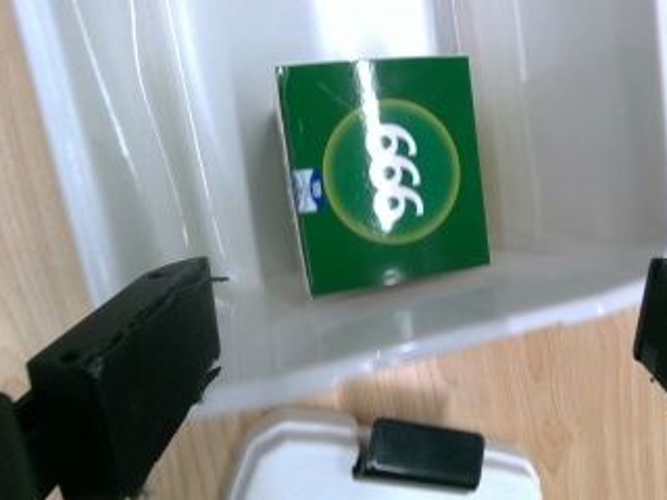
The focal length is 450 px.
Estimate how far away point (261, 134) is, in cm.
23.5
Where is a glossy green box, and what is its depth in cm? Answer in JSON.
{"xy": [376, 115], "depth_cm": 16.6}
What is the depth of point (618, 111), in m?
0.289
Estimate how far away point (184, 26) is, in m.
0.221
